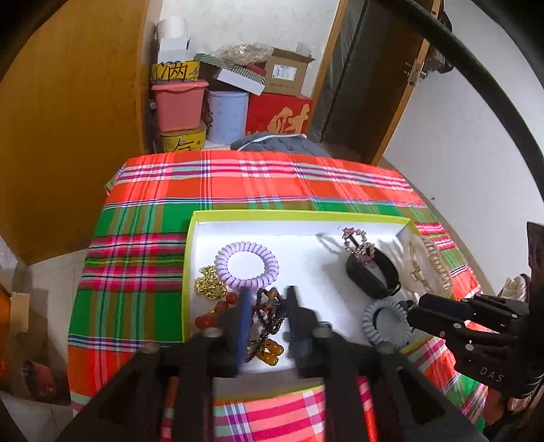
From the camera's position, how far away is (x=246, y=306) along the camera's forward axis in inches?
3.76

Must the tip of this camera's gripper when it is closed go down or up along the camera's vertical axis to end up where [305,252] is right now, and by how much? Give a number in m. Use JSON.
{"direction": "up", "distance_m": 0.020}

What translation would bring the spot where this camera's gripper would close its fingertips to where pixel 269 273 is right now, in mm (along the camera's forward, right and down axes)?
(52, 0, -3)

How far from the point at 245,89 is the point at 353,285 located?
0.875m

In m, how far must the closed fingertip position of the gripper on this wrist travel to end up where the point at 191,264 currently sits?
0.070

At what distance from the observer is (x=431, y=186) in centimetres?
135.3

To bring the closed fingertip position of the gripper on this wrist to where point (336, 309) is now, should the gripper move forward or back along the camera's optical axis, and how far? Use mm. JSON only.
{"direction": "forward", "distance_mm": 43}

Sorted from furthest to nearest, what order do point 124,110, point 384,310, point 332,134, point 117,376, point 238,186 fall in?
point 332,134, point 124,110, point 238,186, point 384,310, point 117,376

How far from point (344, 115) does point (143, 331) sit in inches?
80.80

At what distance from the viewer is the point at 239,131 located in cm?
89.0

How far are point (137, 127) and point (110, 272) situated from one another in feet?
1.644

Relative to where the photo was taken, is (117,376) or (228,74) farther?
(228,74)

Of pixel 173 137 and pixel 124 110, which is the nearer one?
pixel 124 110

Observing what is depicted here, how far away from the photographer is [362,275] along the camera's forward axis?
0.614 ft

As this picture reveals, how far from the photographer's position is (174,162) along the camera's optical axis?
0.897 ft

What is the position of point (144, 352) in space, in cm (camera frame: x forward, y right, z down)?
(6.0, -4.8, 4.4)

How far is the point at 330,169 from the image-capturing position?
0.345 m

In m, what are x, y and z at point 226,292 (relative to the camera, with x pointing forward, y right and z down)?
(0.164, -0.035, 0.045)

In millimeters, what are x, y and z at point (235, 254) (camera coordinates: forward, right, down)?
(190, -32, 16)

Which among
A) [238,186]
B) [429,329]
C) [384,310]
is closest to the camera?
[429,329]

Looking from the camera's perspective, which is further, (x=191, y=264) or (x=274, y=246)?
(x=274, y=246)

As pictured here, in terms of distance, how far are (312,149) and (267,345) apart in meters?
0.898

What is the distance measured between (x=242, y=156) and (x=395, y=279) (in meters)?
0.275

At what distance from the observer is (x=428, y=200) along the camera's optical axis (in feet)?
4.644

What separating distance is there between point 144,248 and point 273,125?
1.049 meters

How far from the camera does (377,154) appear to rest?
1.068 metres

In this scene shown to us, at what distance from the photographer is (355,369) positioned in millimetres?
53
